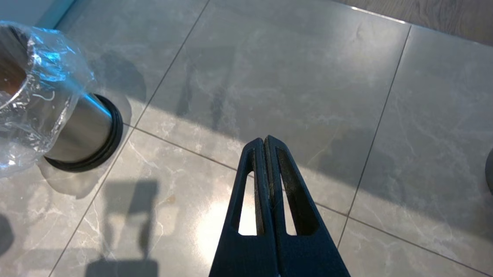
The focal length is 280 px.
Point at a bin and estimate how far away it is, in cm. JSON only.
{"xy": [28, 96], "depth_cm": 46.1}
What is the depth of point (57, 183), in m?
0.707
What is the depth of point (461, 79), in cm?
71.7
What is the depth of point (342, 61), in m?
0.754
